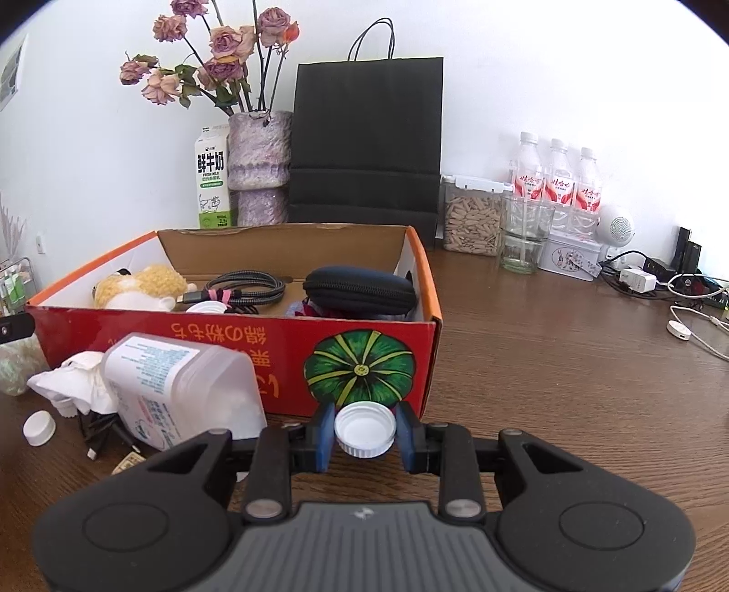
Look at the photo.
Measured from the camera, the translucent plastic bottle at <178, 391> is 12.7 cm away.
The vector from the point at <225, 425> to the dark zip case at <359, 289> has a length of 11.5 cm.
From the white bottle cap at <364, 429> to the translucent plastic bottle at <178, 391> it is 8.0 cm.
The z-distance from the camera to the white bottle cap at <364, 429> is 13.0 cm.
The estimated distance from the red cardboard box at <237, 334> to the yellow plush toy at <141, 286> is 16.8 cm.
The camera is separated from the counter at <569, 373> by 25.1 cm.
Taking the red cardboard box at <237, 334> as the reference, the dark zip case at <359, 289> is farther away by 3.7 cm.
